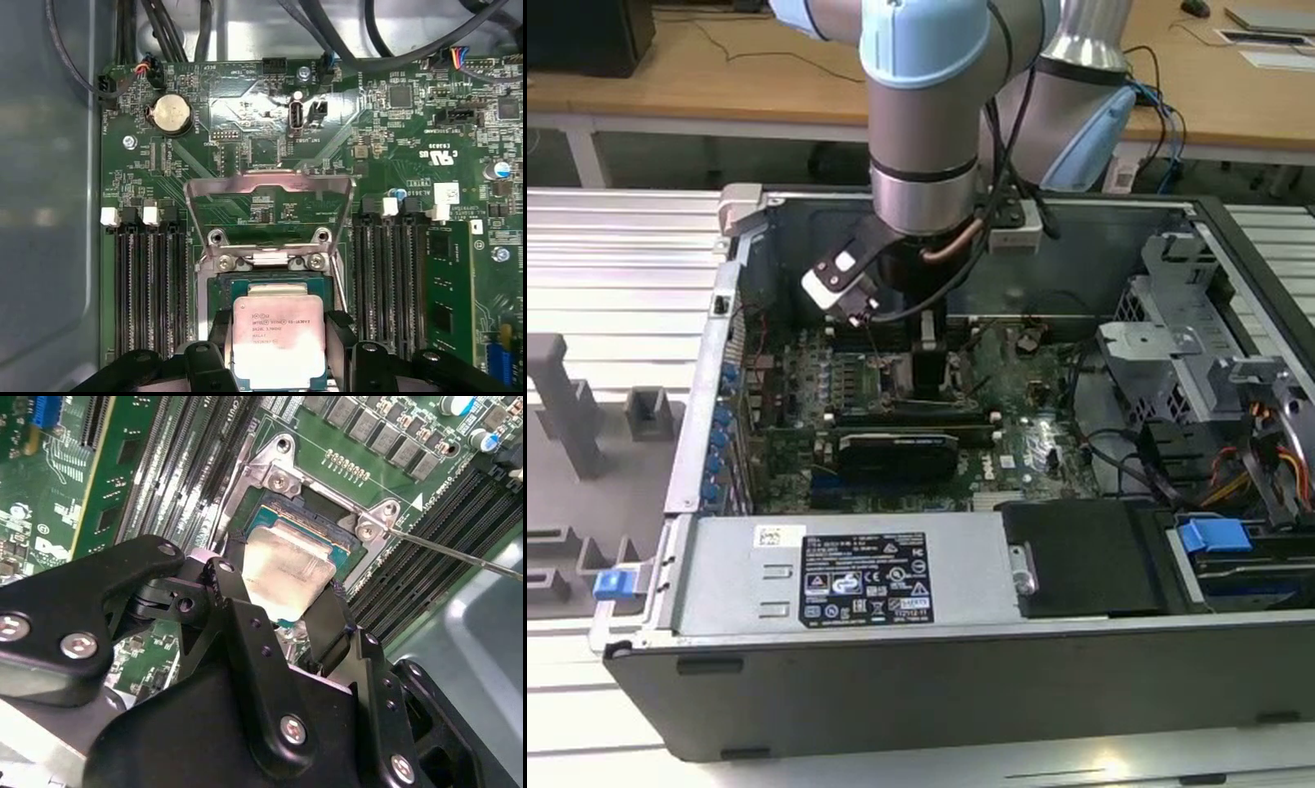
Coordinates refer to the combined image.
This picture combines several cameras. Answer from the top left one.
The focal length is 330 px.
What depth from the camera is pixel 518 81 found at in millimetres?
169

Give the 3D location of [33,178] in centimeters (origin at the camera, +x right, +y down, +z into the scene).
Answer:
(-9.0, -0.8, 12.7)

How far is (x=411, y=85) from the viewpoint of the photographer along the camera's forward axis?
0.573ft

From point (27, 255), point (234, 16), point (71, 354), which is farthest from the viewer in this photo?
point (234, 16)

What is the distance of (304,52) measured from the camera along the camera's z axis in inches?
7.46

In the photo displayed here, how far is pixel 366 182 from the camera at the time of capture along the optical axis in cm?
17.2

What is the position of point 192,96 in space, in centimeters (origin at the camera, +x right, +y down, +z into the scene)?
(-3.6, -5.6, 17.6)

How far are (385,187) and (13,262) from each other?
16.9 cm

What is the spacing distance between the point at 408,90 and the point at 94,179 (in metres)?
0.174

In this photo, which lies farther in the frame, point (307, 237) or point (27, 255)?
point (307, 237)

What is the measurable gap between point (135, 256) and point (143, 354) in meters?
0.071

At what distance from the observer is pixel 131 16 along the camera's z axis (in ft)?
0.639

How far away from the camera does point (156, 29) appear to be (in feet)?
0.614

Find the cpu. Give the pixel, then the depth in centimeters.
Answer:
(278, 328), 15.3 centimeters

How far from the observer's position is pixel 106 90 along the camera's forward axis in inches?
6.69

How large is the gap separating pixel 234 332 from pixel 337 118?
12.2 centimetres

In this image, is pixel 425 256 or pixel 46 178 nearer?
pixel 46 178

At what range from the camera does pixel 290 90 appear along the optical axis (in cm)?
17.6
